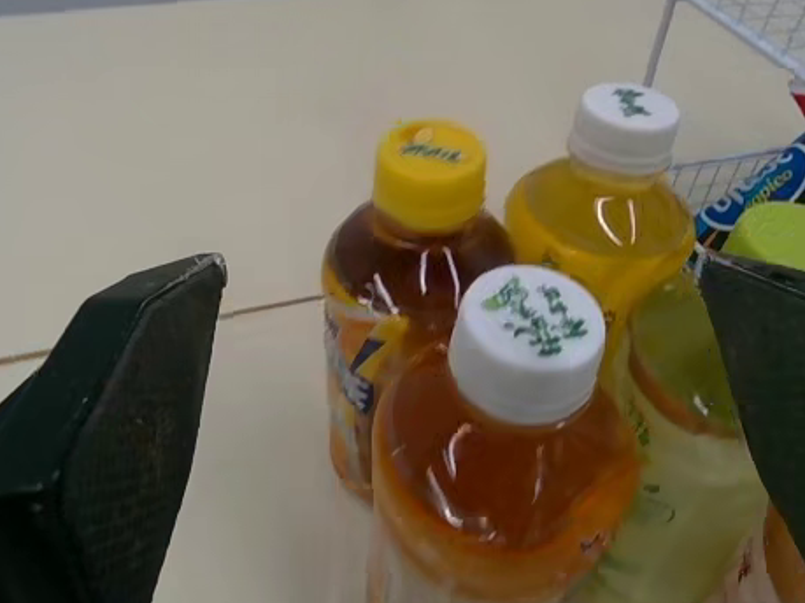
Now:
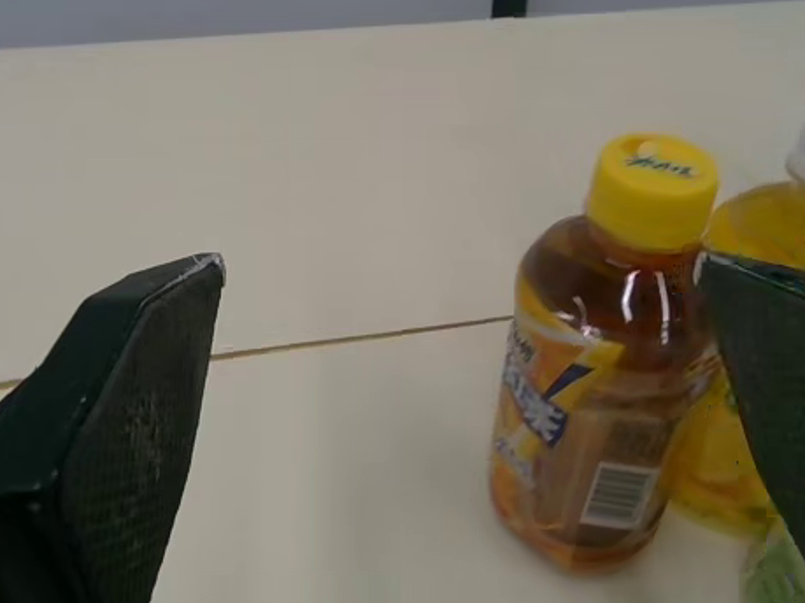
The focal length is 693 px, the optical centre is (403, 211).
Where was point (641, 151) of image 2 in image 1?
[416, 138]
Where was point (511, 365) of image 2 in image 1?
[329, 340]
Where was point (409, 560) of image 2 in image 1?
[250, 528]
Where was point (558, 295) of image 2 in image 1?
[355, 275]
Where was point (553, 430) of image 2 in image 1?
[363, 399]
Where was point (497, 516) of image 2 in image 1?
[335, 478]
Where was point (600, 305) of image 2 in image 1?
[396, 283]
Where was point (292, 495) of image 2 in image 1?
hidden
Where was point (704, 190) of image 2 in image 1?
[469, 172]
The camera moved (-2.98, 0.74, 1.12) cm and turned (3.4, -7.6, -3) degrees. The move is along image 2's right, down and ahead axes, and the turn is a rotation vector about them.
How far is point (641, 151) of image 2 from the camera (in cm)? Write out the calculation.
Match in image 1: (416, 138)
Lens distortion: small
Without the rotation = (416, 138) rotated by (-3.4, 7.6, 3) degrees = (511, 182)
Shift in x = 511 - 641 = -130 px
Pixels from centre = 511 - 403 = 108 px
Depth = (focal length * move right - pixels from centre * move ahead) / shift = (693 * (-2.98) - 108 * 1.12) / (-130) = (-2065.14 - 120.96) / (-130) = -2186.1 / (-130) = 16.8 cm
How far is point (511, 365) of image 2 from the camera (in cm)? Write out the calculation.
Match in image 1: (329, 340)
Lens distortion: small
Without the rotation = (329, 340) rotated by (-3.4, 7.6, 3) degrees = (413, 381)
Shift in x = 413 - 511 = -98 px
Pixels from centre = 413 - 403 = 10 px
Depth = (focal length * move right - pixels from centre * move ahead) / shift = (693 * (-2.98) - 10 * 1.12) / (-98) = (-2065.14 - 11.2) / (-98) = -2076.34 / (-98) = 21.2 cm
